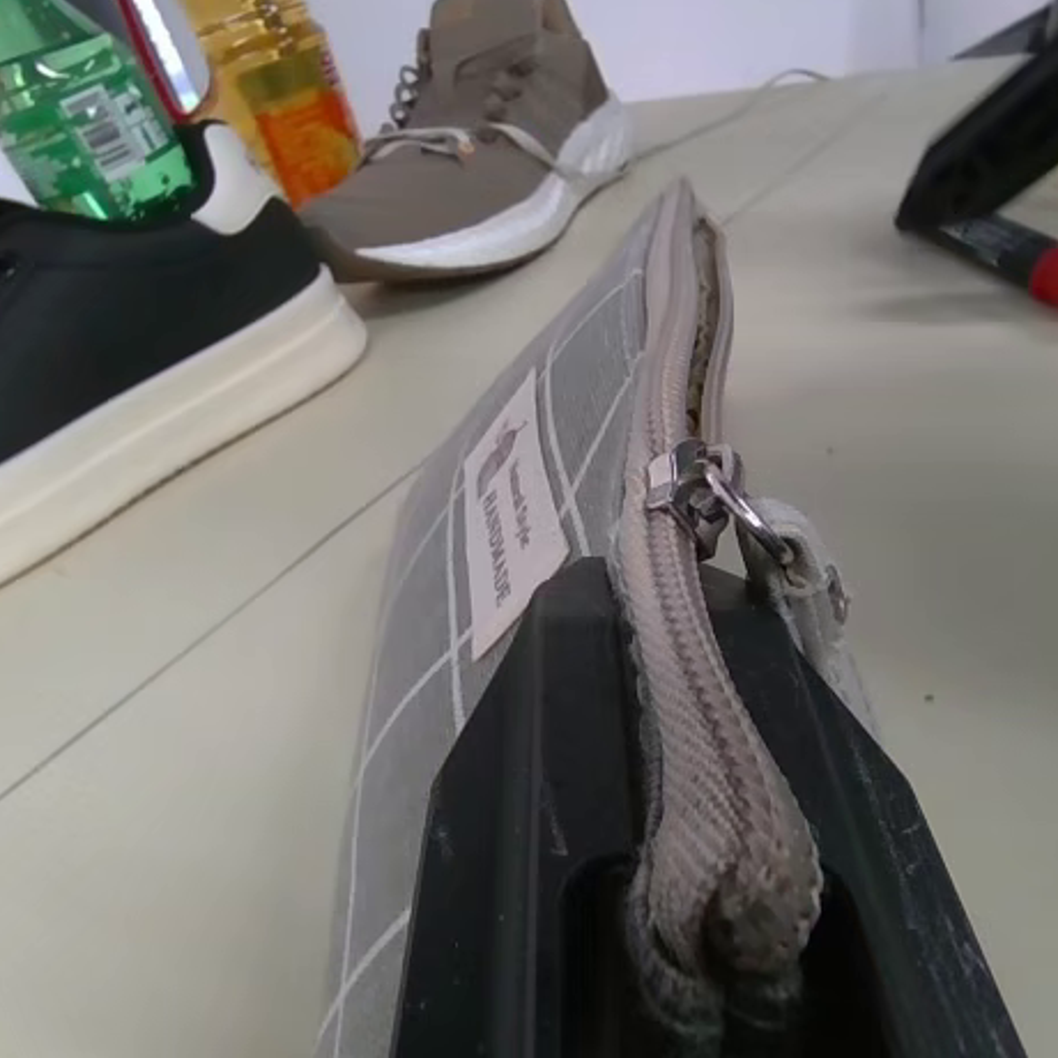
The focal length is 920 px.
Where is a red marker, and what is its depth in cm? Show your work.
Location: (1052, 270)
Edges: (1012, 282), (1037, 230)
Apparent size = sqrt((1037 - 1012)^2 + (282 - 230)^2) = 58 px
True size ≈ 1.8 cm
Distance = focal length * true size / apparent size = 920 * 1.8 / 58 = 28.6 cm
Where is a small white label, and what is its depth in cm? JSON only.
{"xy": [516, 550], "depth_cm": 13.7}
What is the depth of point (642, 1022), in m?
0.057
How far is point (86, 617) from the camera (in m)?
0.289
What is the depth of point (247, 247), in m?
0.358
